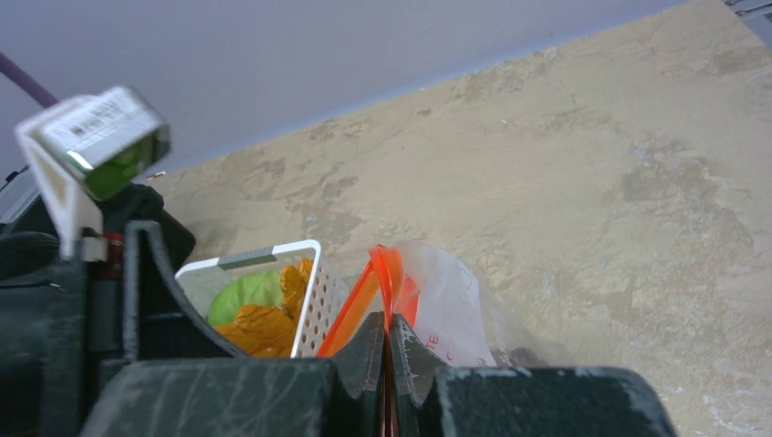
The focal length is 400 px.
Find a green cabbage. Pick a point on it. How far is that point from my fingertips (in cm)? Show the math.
Where the fingertips would meet: at (386, 321), depth ≈ 14.6 cm
Green cabbage: at (256, 289), depth ≈ 39.4 cm
Forward = object depth - fingertip depth = 39.4 - 14.6 = 24.8 cm
Right of the fingertips ≈ -13.4 cm
Down from the fingertips ≈ 2.9 cm
Total distance = √(forward² + right² + down²) = √(24.8² + (-13.4)² + 2.9²) = 28.3 cm
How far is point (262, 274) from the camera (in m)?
0.413
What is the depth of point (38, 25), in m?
0.661
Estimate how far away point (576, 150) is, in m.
0.448
